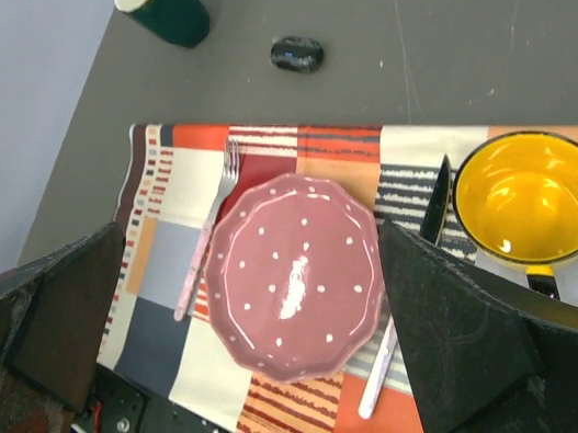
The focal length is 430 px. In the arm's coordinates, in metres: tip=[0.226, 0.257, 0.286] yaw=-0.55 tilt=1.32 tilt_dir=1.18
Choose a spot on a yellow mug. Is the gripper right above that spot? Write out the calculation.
Yellow mug: at (531, 192)
Spot straight below the gripper: (420, 303)
Error right in the image ≈ 0.099 m
Error up in the image ≈ 0.078 m
Image right, in the arm's axes = (cos(yaw), sin(yaw)) = (cos(-0.55), sin(-0.55)) = (0.853, -0.523)
Image up, in the arm's axes = (-sin(yaw), cos(yaw)) = (0.523, 0.853)
Move = error right × image right + error up × image up = 0.099 × (0.853, -0.523) + 0.078 × (0.523, 0.853) = (0.125, 0.015) m
New position = tip + move = (0.226, 0.257) + (0.125, 0.015) = (0.351, 0.272) m
Distance to move = √(0.125² + 0.015²) = 0.126 m
Lined up (within 0.02 m)? 0.126 ≥ 0.02, so no
